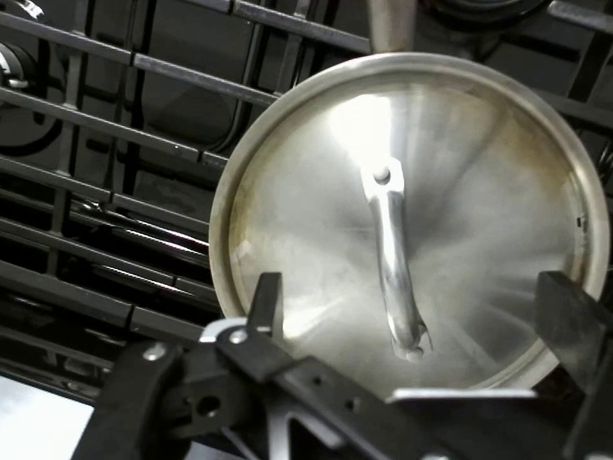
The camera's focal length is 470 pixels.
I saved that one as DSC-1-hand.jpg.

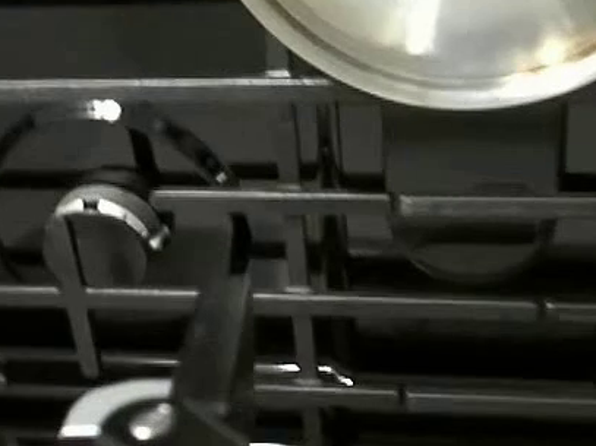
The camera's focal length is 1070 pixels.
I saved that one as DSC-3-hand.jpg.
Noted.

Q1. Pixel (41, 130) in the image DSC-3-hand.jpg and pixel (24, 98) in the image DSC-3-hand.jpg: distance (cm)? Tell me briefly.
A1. Just about 3.4 cm.

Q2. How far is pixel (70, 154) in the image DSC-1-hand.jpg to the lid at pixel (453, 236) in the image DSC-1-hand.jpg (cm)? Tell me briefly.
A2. About 28.9 cm apart.

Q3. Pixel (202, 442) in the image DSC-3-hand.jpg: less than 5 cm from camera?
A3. no

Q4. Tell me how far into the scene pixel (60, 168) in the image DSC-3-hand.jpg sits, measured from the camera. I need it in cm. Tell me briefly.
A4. Maybe 47.9 cm.

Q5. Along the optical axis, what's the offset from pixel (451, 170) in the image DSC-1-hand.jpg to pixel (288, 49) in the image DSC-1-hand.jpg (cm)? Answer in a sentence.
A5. The gap is 10.1 cm.

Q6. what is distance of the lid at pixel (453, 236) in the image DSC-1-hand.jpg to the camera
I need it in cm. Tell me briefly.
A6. Looks like 21.6 cm.

